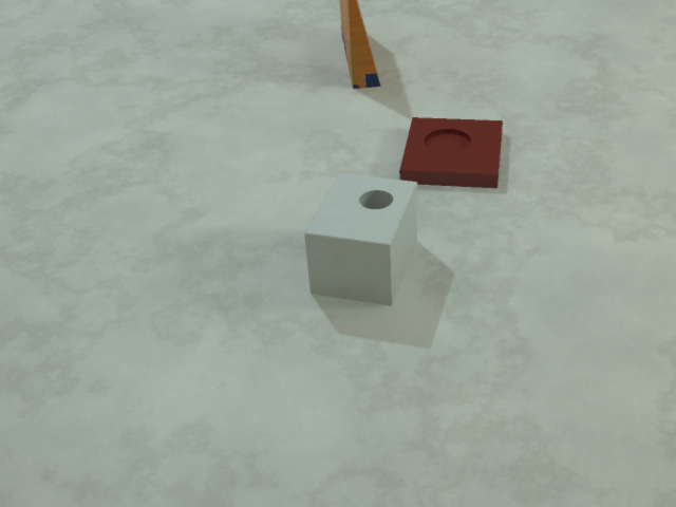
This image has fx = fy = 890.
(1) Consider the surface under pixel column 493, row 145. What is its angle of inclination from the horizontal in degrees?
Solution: 0
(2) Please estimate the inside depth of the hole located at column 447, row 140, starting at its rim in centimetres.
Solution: 0.4
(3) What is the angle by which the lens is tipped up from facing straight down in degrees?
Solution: 53
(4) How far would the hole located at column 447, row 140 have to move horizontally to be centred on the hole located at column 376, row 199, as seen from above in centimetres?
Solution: 12.3
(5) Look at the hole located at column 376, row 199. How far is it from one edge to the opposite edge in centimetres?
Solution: 1.9
